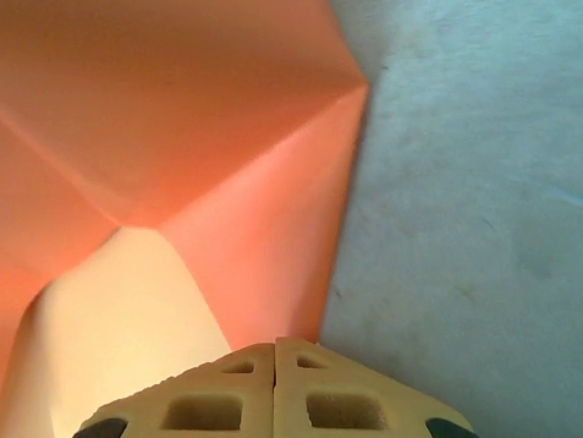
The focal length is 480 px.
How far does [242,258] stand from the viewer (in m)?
0.101

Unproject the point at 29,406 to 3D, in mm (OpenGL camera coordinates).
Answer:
(-91, -65, -167)

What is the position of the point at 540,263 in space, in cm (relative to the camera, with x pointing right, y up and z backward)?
(3.5, -0.6, -6.9)

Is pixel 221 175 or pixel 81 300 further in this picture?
pixel 81 300

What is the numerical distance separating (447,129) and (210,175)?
0.048 meters

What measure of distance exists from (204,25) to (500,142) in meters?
0.049

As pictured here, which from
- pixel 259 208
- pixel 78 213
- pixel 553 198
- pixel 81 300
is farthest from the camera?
pixel 81 300

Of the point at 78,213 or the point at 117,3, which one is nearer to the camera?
the point at 117,3

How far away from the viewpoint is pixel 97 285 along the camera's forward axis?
0.463 ft

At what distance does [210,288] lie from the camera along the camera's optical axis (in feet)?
0.358

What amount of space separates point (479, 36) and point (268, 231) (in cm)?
5.1

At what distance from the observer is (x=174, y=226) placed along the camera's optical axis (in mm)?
113

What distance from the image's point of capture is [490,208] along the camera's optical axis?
0.072m

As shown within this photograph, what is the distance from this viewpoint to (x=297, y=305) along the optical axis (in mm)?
94

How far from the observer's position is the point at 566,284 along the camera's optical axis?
0.068 m

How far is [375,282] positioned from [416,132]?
0.088 ft

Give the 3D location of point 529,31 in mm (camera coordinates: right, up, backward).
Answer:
(33, 26, -66)

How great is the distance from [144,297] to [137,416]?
6.4 centimetres

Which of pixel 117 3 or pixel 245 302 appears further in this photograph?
pixel 245 302

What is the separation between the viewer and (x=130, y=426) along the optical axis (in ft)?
0.208

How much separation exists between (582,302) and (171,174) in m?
0.075

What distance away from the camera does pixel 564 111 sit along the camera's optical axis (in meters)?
0.065

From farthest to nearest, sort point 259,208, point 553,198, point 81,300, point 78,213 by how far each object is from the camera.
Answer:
point 81,300 → point 78,213 → point 259,208 → point 553,198
